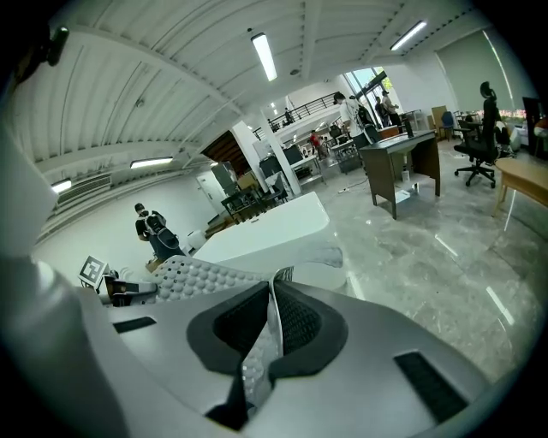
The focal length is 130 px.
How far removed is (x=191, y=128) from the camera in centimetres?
253.7

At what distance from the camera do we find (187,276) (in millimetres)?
302

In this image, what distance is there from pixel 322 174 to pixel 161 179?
4.743 metres

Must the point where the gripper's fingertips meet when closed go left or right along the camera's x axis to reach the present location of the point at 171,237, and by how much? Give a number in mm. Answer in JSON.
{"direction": "left", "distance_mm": 2027}

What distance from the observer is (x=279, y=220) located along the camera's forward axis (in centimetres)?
108.8

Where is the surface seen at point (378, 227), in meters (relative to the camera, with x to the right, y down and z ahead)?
(1.120, 0.119, 1.123)

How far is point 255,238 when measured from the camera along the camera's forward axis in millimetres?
1001

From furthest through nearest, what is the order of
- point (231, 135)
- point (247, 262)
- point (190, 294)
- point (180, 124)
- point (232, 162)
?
1. point (232, 162)
2. point (231, 135)
3. point (180, 124)
4. point (247, 262)
5. point (190, 294)

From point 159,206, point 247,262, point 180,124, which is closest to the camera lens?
point 247,262

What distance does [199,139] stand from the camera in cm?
326.6

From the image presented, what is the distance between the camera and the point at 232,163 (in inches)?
185.07

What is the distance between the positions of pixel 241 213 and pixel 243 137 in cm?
252.2

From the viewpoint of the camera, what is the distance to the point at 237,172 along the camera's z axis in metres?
4.800

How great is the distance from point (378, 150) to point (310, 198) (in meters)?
0.804

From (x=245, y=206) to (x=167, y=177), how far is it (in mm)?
2776

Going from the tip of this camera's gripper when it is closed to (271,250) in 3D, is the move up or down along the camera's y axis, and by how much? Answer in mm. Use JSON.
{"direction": "down", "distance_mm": 163}

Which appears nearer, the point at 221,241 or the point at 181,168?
the point at 221,241

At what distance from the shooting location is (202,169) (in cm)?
510.4

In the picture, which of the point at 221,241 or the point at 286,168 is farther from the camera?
the point at 286,168

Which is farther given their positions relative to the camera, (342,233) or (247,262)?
(342,233)

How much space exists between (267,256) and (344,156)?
3.690m

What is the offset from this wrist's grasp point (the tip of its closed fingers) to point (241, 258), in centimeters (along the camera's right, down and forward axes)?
(-20.8, 24.9, 76.3)

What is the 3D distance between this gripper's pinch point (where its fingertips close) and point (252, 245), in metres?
0.827

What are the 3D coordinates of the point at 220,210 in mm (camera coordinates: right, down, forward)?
(-2286, -220, 5546)

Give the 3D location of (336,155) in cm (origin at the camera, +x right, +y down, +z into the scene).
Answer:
(181.3, -170.8, 322.9)

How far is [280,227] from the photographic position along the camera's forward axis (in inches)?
38.09

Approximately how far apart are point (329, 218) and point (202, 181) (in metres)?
5.597
